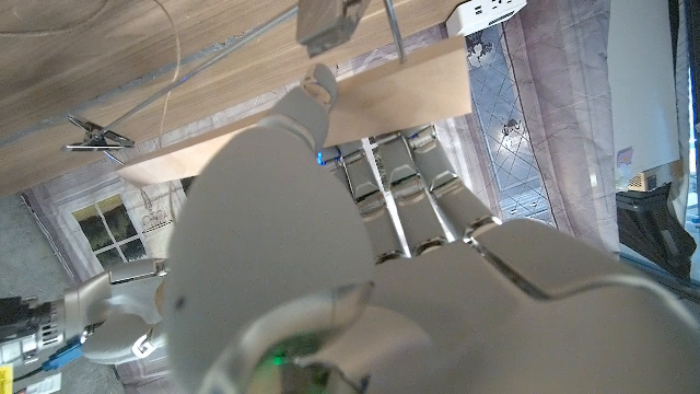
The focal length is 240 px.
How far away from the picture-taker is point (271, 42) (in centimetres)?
41.1

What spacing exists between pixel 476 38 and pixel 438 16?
0.128m

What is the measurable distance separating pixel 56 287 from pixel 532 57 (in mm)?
1493

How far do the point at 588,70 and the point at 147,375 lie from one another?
1514 millimetres

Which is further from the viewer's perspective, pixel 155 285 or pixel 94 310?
pixel 155 285

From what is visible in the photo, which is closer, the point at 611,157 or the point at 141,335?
the point at 141,335

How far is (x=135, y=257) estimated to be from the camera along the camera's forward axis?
2.443 ft

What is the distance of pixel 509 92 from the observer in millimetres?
612

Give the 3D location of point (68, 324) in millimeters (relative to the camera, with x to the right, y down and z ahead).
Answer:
(-283, 114, 249)

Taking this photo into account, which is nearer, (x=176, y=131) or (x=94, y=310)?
(x=94, y=310)

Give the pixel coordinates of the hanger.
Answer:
(399, 93)

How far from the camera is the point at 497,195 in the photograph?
62.9 cm

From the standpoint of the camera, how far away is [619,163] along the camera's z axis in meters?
1.275

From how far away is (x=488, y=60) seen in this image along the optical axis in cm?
60.6

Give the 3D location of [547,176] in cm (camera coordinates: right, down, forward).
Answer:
(51.9, -6.3, 62.3)

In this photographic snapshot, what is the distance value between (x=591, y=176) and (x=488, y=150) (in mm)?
257

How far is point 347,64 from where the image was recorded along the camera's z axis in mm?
618

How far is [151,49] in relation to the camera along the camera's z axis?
1.075 feet
